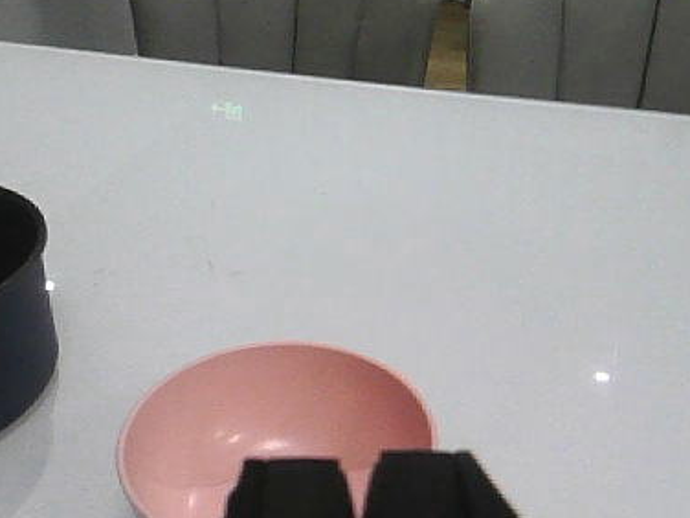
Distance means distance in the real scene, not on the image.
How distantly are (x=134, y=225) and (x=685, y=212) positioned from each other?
1.386 feet

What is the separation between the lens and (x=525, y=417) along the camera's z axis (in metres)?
0.489

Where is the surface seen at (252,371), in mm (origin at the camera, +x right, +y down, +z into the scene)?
(-44, 54, 428)

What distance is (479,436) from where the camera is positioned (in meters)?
0.474

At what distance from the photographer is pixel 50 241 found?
640 mm

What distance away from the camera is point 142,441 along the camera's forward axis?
38.3cm

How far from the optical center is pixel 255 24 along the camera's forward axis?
144.6 cm

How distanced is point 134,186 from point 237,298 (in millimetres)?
188

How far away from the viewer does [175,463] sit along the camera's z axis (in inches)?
15.75

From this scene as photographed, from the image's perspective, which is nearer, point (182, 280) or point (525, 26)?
point (182, 280)

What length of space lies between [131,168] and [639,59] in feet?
2.716

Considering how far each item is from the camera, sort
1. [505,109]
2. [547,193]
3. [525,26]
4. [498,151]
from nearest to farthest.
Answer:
[547,193], [498,151], [505,109], [525,26]

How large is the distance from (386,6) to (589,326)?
860mm

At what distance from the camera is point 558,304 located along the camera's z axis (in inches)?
23.19

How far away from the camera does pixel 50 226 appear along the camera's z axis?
0.659 m

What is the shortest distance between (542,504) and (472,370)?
0.354 ft

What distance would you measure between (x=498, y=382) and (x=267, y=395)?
0.151m

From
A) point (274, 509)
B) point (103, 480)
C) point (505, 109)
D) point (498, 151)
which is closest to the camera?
point (274, 509)

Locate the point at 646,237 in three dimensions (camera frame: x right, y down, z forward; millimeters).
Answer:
(223, -15, 672)

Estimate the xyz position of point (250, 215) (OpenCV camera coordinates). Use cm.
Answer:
(-7.2, -3.3, 68.3)

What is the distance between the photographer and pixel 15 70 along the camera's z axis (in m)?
0.948

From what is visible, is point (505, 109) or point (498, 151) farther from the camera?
point (505, 109)

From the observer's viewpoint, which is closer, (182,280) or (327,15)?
(182,280)
